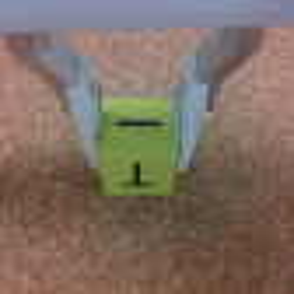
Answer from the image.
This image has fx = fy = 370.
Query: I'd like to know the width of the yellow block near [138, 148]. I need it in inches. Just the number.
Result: 1.4
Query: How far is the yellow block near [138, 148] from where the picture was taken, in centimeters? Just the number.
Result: 16.5
